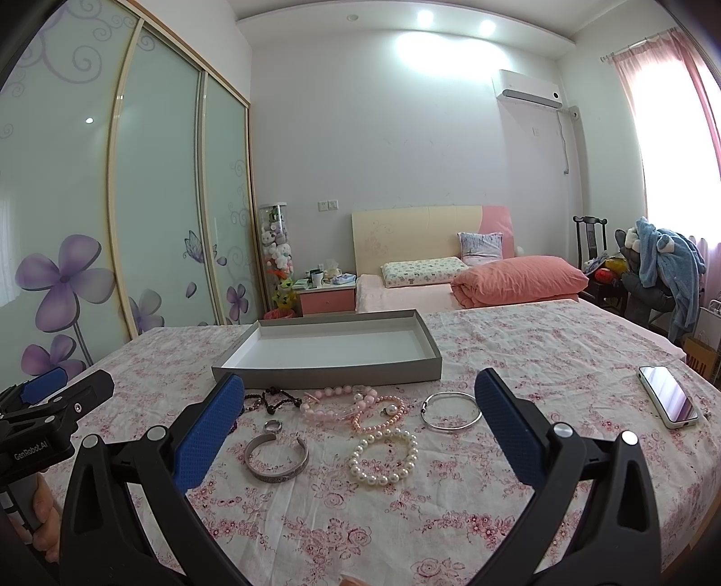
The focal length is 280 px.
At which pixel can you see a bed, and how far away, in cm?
(409, 298), 173.4 cm

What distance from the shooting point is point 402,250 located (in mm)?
2360

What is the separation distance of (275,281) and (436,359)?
2199 millimetres

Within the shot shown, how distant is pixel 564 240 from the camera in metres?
2.38

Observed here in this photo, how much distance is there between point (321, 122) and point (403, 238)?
51.37 inches

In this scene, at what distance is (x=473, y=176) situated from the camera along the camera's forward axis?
2260mm

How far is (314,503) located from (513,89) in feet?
10.37

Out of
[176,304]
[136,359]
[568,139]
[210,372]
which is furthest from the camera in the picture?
[568,139]

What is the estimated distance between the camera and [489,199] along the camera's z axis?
90.88 inches

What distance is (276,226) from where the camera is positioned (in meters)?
2.19

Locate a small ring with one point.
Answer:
(272,425)

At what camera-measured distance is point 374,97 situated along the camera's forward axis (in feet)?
6.85

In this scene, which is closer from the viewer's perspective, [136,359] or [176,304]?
[136,359]

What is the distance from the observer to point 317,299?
85.96 inches

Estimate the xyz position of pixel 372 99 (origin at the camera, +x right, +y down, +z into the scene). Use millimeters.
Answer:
(111, -1765, 2096)

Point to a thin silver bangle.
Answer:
(452,410)

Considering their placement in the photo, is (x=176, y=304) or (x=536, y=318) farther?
(x=176, y=304)

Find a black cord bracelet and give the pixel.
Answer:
[272, 398]

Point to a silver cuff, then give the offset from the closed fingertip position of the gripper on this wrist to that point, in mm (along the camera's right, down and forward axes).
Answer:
(276, 455), offset (-85, 128, 107)

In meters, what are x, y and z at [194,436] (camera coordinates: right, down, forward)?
(-0.050, 0.044, 0.065)

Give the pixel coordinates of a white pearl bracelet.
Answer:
(383, 455)

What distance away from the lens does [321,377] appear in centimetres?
34.8

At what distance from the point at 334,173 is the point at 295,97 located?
893 millimetres
